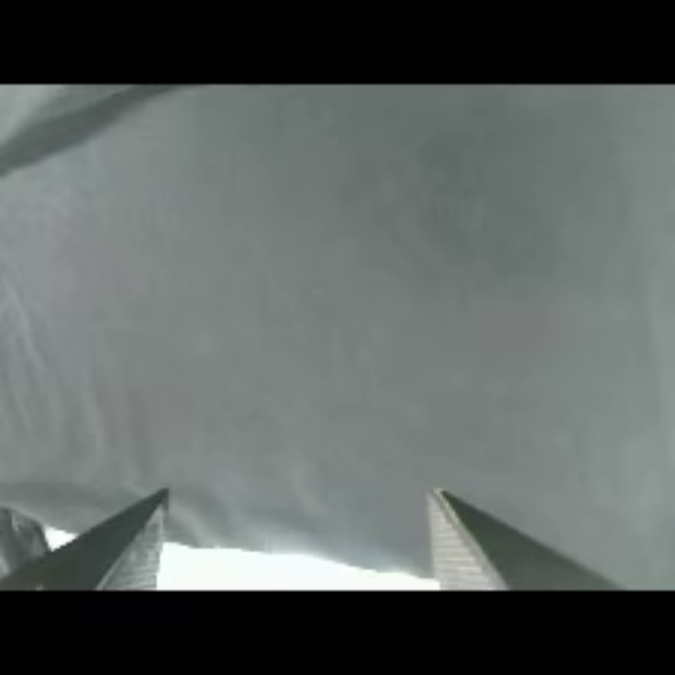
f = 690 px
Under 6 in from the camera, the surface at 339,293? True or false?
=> False
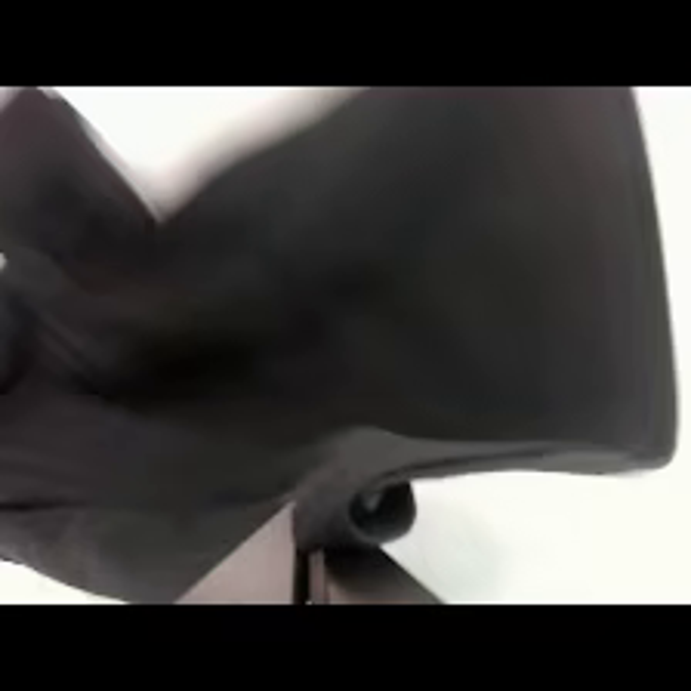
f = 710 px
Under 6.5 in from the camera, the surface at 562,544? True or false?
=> False
